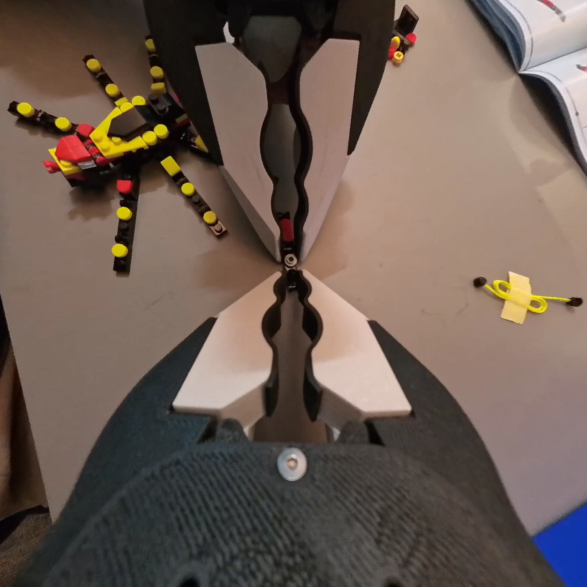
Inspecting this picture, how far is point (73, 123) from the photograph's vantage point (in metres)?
0.164

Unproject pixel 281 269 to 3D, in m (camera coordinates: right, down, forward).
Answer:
(-0.008, -0.016, 0.163)

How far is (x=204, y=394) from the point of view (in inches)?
2.65

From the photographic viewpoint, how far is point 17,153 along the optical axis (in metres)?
0.162

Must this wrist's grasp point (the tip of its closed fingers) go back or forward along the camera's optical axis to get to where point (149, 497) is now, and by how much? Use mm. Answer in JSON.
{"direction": "back", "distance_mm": 108}

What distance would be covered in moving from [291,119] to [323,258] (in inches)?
4.32

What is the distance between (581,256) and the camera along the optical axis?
0.182m

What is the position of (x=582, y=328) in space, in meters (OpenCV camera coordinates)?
(0.202, 0.024, 0.172)

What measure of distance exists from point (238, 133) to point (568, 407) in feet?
0.843

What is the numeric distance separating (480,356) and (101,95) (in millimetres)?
316

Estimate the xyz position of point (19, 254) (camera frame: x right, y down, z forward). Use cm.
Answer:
(-16.8, -2.4, 15.1)

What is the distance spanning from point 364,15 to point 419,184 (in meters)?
0.113

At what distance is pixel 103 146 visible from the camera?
146 millimetres

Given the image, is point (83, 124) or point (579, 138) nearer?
point (83, 124)

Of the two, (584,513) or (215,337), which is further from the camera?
(584,513)

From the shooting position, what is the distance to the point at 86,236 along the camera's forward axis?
0.156 meters

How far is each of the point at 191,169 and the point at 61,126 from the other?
0.272 feet

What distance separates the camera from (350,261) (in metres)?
0.168

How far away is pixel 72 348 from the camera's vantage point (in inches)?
5.70

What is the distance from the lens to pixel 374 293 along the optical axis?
0.544ft

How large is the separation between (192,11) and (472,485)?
16.1 centimetres

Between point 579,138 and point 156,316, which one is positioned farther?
point 579,138

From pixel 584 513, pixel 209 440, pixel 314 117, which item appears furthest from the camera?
pixel 584 513

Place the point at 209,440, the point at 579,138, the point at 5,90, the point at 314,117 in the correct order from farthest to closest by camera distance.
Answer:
the point at 579,138
the point at 5,90
the point at 314,117
the point at 209,440

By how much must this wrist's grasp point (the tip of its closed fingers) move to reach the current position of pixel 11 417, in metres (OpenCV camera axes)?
(-0.181, 0.094, 0.005)

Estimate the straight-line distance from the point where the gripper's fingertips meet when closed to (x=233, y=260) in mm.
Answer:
41

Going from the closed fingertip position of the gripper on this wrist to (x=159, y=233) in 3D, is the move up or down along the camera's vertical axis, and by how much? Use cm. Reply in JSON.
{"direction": "up", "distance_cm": 2.5}
